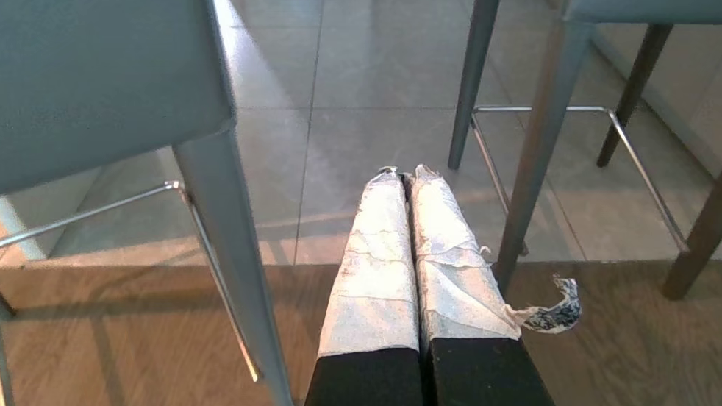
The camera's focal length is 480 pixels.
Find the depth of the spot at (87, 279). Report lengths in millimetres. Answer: 938 millimetres.
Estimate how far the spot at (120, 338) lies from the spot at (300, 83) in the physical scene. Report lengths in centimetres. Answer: 94.7 centimetres.
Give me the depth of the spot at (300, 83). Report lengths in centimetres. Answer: 152.1 centimetres.
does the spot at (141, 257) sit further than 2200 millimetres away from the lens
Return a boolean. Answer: False
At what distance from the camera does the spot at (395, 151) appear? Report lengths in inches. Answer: 49.7 inches.
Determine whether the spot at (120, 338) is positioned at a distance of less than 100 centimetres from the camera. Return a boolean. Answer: True
